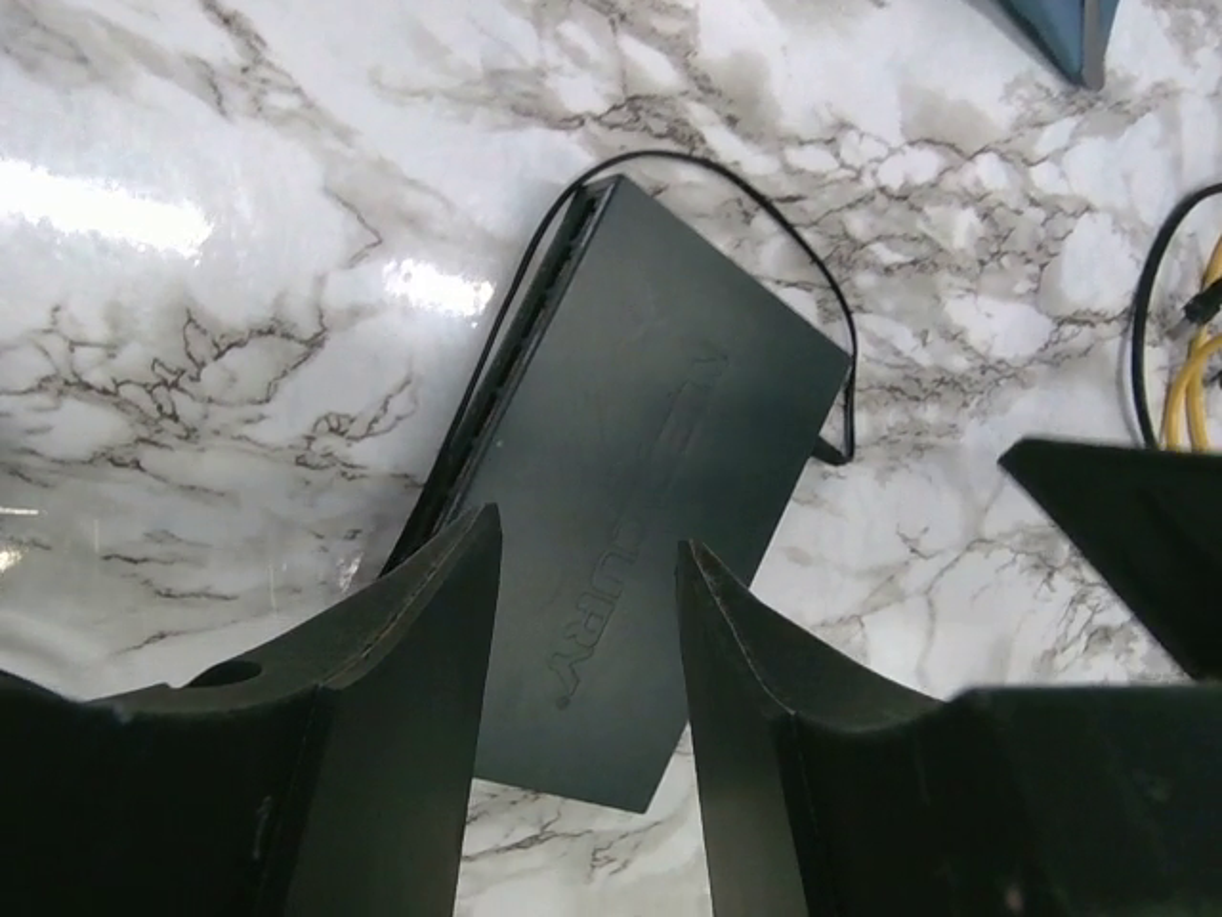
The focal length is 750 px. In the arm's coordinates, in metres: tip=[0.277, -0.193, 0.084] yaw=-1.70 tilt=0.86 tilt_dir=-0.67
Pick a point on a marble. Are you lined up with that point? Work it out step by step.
Marble: at (270, 205)
Spot straight below the gripper: (499, 517)
Error right in the image ≈ -0.045 m
Error up in the image ≈ 0.075 m
Image right, in the arm's axes = (cos(yaw), sin(yaw)) = (cos(-1.70), sin(-1.70)) = (-0.129, -0.992)
Image up, in the arm's axes = (-sin(yaw), cos(yaw)) = (0.992, -0.129)
Move = error right * image right + error up * image up = -0.045 * (-0.129, -0.992) + 0.075 * (0.992, -0.129) = (0.080, 0.035) m
Target = tip + move = (0.277, -0.193) + (0.080, 0.035) = (0.357, -0.158) m
Length of the move = sqrt(0.080^2 + 0.035^2) = 0.087 m
Lined up (within 0.02 m)? 0.087 >= 0.02, so no
